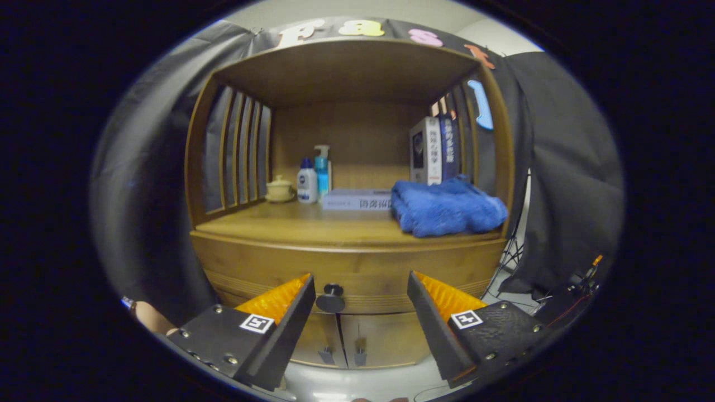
> Determine the distance from the spot at (315, 132) to the spot at (332, 244). I need it in centimetres. Reply in plain English.
The estimated distance from the spot at (332, 244) to the spot at (315, 132) is 47.0 cm.
> Determine the distance from the drawer knob located at (331, 298) to the spot at (301, 100). I need it in centimetres. Reply in plain English.
The estimated distance from the spot at (301, 100) to the drawer knob located at (331, 298) is 61.1 cm.
> Determine the distance from the spot at (357, 81) to the spot at (245, 140). I need it in centimetres. Reply in plain English.
The estimated distance from the spot at (245, 140) to the spot at (357, 81) is 34.3 cm.
> Determine the distance from the spot at (295, 254) to the spot at (318, 123). I need it in centimetres. Reply in plain English.
The estimated distance from the spot at (318, 123) to the spot at (295, 254) is 49.8 cm.
> Does the drawer knob located at (331, 298) sit beyond the 27 cm mark from the camera? Return a boolean.
false
> Tell me which of the spot at (332, 244) and the spot at (357, 81) sits nearer to the lens. Reply in plain English.
Checking the spot at (332, 244) against the spot at (357, 81), the one with less depth is the spot at (332, 244).
